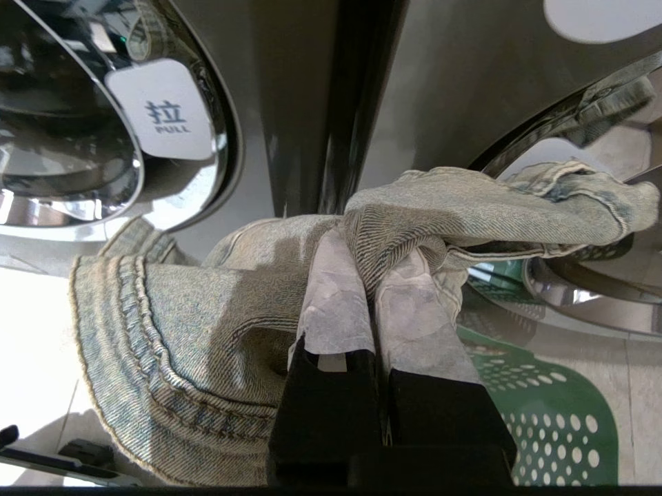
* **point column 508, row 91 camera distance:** 237 mm.
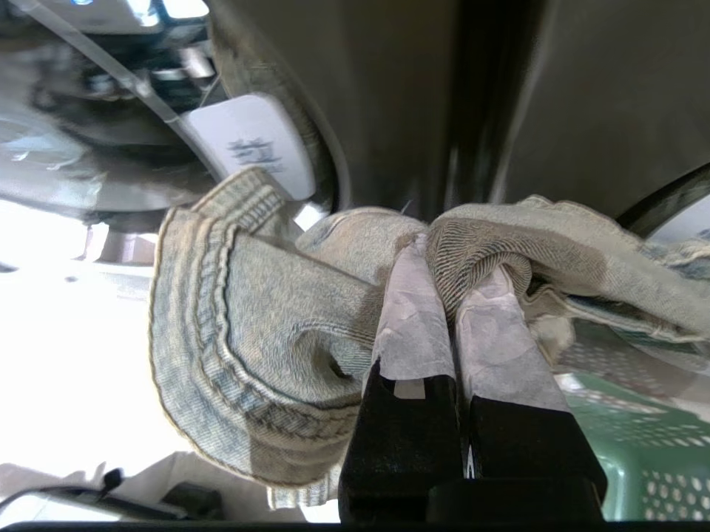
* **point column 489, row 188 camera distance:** 307 mm.
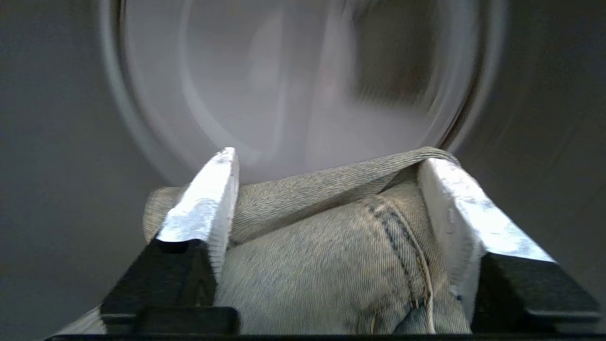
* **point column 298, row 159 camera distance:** 616 mm.
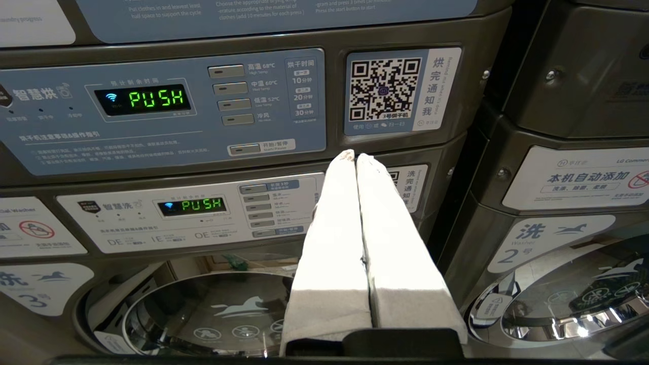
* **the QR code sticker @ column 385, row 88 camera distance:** 309 mm.
